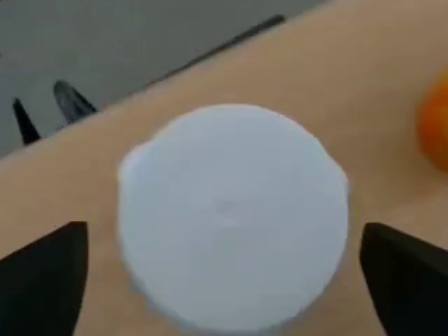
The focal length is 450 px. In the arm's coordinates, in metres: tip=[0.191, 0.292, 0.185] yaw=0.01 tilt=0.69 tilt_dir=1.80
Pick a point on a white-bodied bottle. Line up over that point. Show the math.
White-bodied bottle: at (231, 221)
Going straight down, the gripper lands at: (235, 248)
Offset right in the picture ≈ 0.002 m
Offset up in the picture ≈ 0.000 m
Picture right, in the arm's axes = (cos(yaw), sin(yaw)) = (cos(0.01), sin(0.01)) = (1.000, 0.010)
Picture up, in the arm's axes = (-sin(yaw), cos(yaw)) = (-0.010, 1.000)
Move = offset right × picture right + offset up × picture up = 0.002 × (1.000, 0.010) + 0.000 × (-0.010, 1.000) = (0.002, 0.000) m
New position = tip + move = (0.191, 0.292) + (0.002, 0.000) = (0.193, 0.292) m
Length of the move = √(0.002² + 0.000²) = 0.002 m
Lined up before moving (within 0.02 m)? 0.002 < 0.02, so yes
